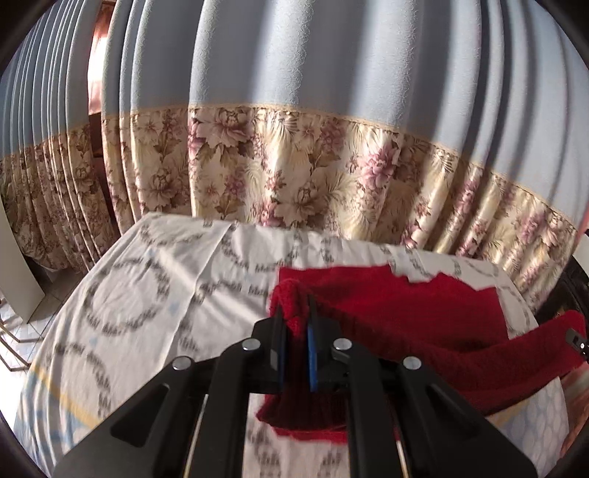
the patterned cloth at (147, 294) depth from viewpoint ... 12 inches
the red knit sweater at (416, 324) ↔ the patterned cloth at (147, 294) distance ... 16 inches
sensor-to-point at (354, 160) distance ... 21 inches
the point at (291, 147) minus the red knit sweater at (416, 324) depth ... 9 inches
